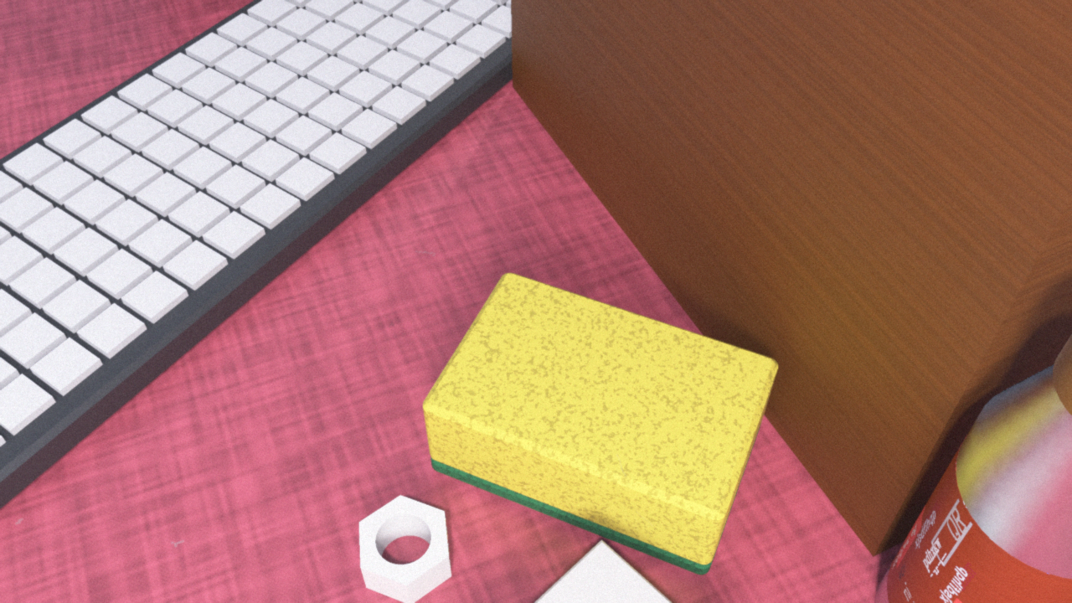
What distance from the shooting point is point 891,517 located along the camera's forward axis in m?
0.29

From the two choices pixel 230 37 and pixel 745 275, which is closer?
pixel 745 275

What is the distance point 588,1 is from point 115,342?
0.20 m

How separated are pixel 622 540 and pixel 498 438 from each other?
0.170ft

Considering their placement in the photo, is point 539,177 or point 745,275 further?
point 539,177

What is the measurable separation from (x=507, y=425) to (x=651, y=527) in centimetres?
5.2

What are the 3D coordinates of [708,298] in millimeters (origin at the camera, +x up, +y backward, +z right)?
(1, -353, 60)

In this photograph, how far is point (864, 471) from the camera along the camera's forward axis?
297 mm

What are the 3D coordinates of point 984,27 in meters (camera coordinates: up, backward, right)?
(0.055, -0.200, 0.089)

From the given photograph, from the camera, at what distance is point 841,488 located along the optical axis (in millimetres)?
313

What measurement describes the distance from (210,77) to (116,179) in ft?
0.23

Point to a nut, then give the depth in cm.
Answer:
[394,528], 30.8 cm

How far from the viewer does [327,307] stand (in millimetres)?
375

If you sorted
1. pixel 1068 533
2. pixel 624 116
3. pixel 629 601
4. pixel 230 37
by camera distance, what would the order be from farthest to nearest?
pixel 230 37 > pixel 624 116 > pixel 629 601 > pixel 1068 533

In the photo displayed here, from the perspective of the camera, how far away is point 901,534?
307 millimetres

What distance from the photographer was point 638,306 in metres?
0.38

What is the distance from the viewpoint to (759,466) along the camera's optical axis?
1.085ft

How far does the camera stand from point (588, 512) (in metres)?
0.30
